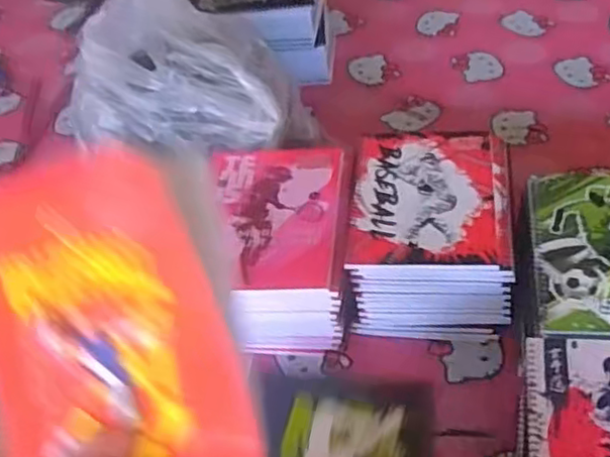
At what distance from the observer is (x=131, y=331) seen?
1.063 ft

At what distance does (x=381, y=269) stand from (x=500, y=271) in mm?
116

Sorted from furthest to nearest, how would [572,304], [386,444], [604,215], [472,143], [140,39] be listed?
[140,39] > [472,143] > [604,215] > [572,304] > [386,444]

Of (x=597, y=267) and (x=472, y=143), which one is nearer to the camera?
(x=597, y=267)

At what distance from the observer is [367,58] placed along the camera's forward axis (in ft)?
3.63

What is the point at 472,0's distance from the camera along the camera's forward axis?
1.20 m

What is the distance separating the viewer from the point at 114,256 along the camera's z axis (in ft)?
1.05

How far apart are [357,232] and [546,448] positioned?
0.924 ft

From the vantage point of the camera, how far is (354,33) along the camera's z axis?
1177 millimetres

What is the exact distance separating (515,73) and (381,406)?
687 mm

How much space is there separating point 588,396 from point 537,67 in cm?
66.3

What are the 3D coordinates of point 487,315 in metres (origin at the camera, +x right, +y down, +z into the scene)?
(0.190, 0.090, 0.671)

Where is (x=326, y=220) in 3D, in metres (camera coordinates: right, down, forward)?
(0.027, -0.008, 0.704)

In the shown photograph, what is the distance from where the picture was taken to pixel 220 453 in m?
0.32

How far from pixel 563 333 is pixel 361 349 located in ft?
0.76

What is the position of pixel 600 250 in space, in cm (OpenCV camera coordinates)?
(28.7, 2.2, 61.3)

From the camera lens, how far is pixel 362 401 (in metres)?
0.53

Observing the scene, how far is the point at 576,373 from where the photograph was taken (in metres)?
0.53

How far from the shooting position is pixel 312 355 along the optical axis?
2.357 feet

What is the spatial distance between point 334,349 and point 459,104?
463mm

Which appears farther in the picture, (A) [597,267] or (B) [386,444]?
(A) [597,267]

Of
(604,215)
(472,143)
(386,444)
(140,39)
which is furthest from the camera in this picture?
(140,39)

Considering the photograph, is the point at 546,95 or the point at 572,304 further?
the point at 546,95
